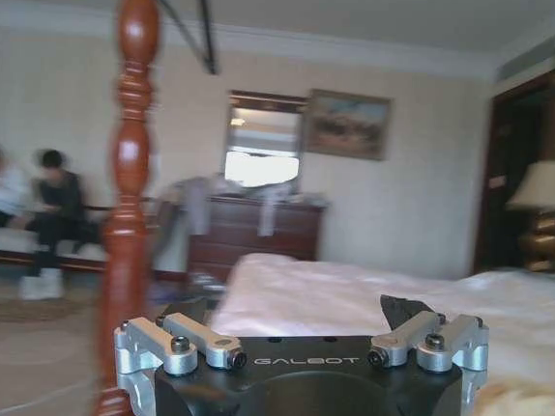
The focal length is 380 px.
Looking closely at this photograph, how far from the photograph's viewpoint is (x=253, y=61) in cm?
369.7

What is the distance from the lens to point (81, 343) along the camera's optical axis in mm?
2067

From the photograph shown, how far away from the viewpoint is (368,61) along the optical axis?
3732 millimetres

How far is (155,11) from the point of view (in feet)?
2.29

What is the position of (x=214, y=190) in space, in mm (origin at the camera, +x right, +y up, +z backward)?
(-542, 148, -3276)

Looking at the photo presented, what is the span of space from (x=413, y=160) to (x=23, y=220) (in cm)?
343.9

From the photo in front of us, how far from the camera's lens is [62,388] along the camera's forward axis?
1605 mm

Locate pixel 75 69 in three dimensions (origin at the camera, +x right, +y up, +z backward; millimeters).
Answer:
(-1938, 1340, -3653)

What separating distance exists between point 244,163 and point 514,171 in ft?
8.35

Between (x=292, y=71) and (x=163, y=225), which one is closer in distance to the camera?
(x=163, y=225)

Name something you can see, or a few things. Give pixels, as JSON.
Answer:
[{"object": "clothes hanger", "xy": [207, 41]}]

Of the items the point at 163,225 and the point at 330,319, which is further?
the point at 163,225

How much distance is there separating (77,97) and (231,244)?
2.11 meters

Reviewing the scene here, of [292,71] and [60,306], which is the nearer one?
[60,306]

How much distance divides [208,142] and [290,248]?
132.9cm

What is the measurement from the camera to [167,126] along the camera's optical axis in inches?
145.07

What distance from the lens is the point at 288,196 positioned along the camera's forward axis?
3.35m

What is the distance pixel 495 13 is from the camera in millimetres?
2982
